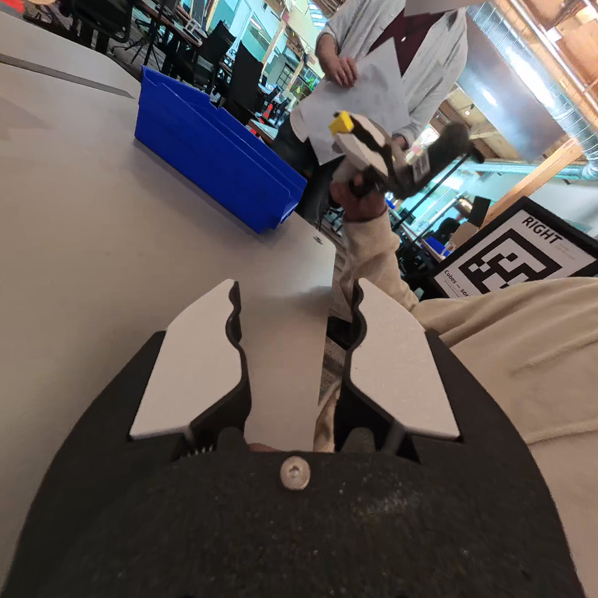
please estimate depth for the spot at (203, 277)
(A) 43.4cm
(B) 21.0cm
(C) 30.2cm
C
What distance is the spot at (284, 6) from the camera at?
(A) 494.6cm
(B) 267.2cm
A
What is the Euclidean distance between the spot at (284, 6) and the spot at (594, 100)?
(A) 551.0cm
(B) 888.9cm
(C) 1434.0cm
A
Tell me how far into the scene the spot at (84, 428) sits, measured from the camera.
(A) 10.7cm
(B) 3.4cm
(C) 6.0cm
C
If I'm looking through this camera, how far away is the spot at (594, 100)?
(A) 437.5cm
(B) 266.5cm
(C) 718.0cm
B
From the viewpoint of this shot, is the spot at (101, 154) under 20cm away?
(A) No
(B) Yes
A
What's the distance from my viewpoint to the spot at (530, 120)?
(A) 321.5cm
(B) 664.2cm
A
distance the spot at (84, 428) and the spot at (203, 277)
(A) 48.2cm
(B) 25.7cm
B
